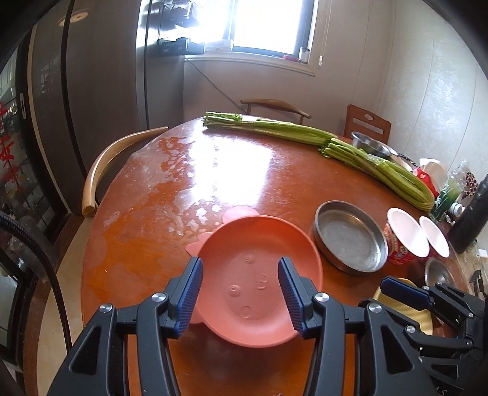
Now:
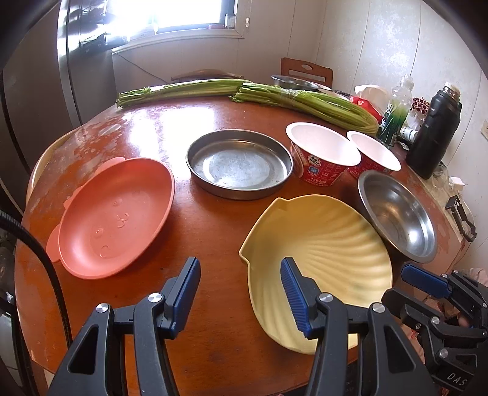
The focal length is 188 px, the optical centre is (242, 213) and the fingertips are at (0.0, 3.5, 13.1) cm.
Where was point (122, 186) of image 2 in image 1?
[255, 243]
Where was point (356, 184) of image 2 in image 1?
[422, 270]
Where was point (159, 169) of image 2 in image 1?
[299, 237]
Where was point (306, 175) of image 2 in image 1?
[391, 257]
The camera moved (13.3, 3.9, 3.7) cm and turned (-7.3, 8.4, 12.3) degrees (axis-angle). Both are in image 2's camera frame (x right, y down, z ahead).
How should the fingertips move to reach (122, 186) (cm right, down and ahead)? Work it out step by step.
In image 1: (255, 243)
Lens distortion: too large to triangulate
Depth ≈ 19.4 cm
Right of the camera ≈ -14.7 cm
Down from the camera ≈ -3.3 cm
Offset = (right, down, depth) - fingertips = (-14.7, -3.3, 19.4) - (0.0, 3.5, 13.1) = (-14.7, -6.8, 6.3) cm
Between the fingers? no
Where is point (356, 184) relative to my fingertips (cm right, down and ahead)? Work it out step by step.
In image 1: (422, 270)
Lens distortion: too large to triangulate
Depth ≈ 25.1 cm
Right of the camera ≈ 17.8 cm
Down from the camera ≈ -4.5 cm
Offset = (right, down, depth) - fingertips = (17.8, -4.5, 25.1) - (0.0, 3.5, 13.1) = (17.8, -8.0, 12.0) cm
Between the fingers? no
